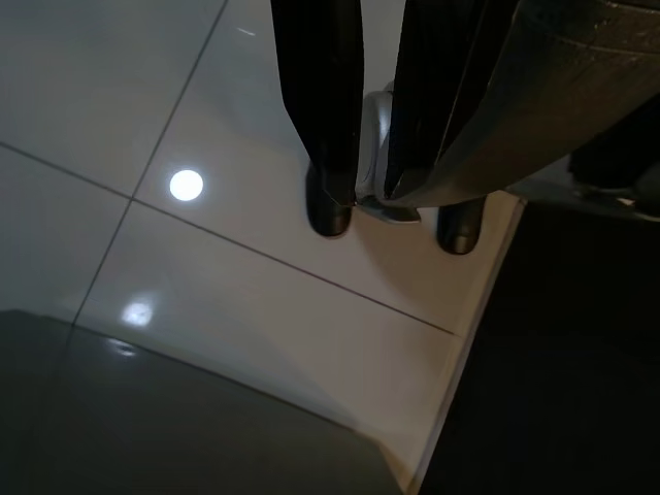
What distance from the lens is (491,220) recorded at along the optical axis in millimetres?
682

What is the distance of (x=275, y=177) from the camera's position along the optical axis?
25.91 inches

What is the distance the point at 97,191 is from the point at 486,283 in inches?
25.26

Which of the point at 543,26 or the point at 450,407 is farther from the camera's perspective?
the point at 450,407

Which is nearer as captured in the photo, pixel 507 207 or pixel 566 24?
pixel 566 24

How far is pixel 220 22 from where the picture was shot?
2.063ft

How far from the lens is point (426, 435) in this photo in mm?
676

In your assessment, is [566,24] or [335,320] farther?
[335,320]

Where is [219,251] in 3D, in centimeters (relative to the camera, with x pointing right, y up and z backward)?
(-17.5, 0.3, -64.6)

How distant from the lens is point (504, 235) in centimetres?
68.1

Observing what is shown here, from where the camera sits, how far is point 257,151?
0.652m

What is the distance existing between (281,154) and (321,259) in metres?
0.180

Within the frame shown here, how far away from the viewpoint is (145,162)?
25.01 inches

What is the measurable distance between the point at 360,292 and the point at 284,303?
125mm

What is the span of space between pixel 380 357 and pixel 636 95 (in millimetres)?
607

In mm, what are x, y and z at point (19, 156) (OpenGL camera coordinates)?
(-475, 148, -620)

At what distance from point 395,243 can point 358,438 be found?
0.317m

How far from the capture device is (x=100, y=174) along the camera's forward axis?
0.635 meters

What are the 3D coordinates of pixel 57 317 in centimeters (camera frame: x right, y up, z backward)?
(-41.8, -9.8, -62.0)

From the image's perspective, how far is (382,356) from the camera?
2.217 feet

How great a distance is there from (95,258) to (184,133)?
241 mm
